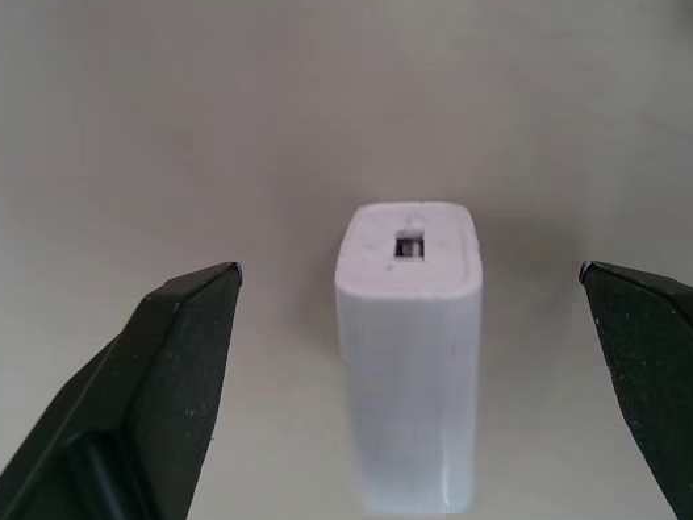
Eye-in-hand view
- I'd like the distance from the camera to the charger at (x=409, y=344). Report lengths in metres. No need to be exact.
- Depth: 0.08 m.
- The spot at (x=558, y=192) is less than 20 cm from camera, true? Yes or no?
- yes
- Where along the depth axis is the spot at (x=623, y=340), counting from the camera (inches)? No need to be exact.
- That's 3 in.
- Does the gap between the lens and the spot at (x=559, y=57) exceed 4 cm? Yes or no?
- yes
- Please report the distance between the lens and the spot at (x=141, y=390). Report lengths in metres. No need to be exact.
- The depth is 0.06 m.
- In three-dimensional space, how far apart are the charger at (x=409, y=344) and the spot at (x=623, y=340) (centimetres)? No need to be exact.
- roughly 4 cm
